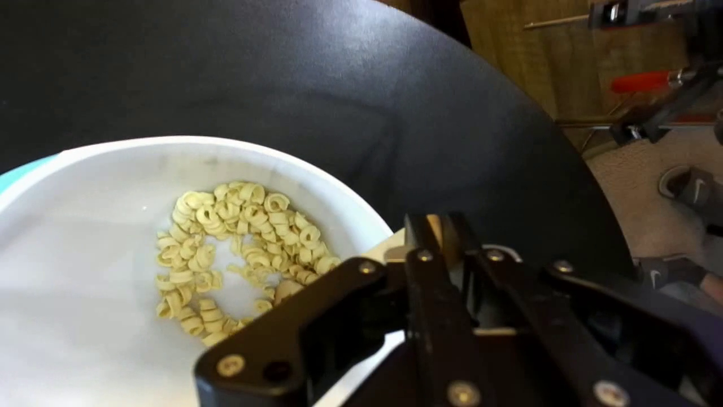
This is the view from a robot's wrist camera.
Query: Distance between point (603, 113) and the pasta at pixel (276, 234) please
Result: Around 1261 millimeters, point to point.
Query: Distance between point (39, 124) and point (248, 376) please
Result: Around 399 millimeters, point to point.
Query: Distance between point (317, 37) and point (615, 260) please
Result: Around 420 millimeters, point to point.
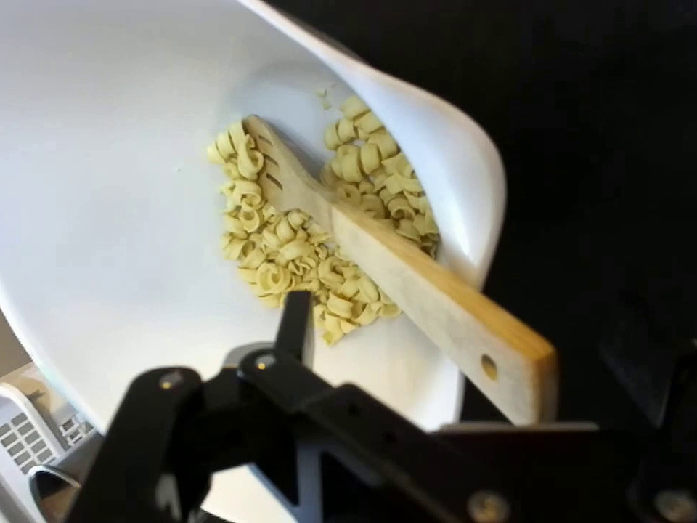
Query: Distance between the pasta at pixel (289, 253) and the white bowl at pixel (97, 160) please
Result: Around 128 millimeters, point to point.
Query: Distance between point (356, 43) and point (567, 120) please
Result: Around 127 millimeters, point to point.
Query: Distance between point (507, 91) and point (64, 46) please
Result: Around 220 millimeters, point to point.
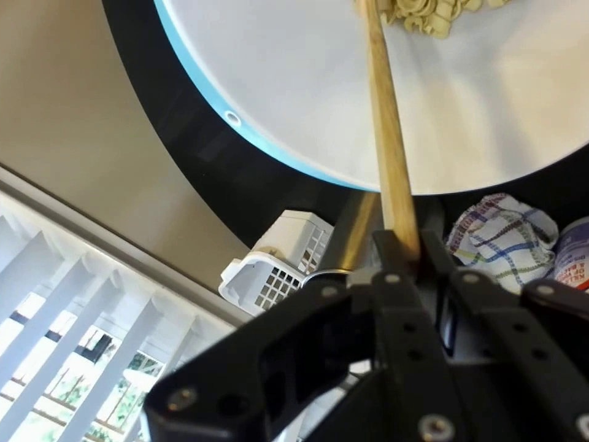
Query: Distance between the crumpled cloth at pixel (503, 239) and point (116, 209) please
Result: Around 625 millimeters, point to point.
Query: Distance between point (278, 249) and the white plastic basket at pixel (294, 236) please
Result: Around 34 millimeters, point to point.
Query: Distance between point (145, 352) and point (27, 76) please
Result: Around 531 millimeters, point to point.
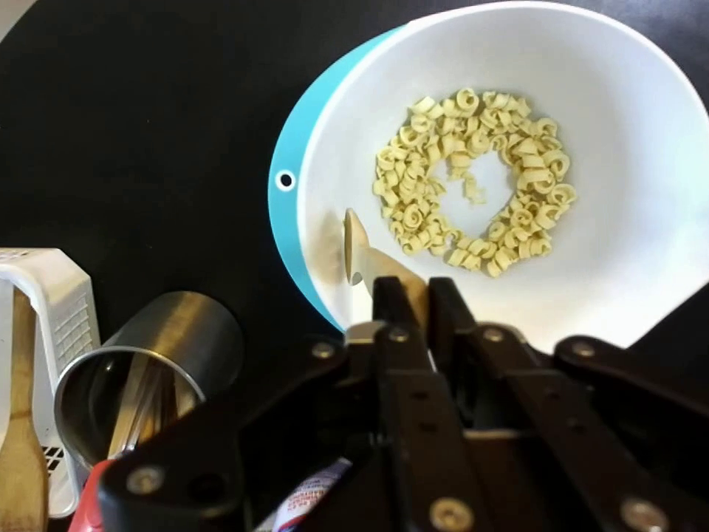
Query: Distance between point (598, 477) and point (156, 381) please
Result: Around 497 millimeters, point to point.
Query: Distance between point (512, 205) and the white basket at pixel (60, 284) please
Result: Around 459 millimeters, point to point.
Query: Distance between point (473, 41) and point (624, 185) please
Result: Around 167 millimeters, point to point.
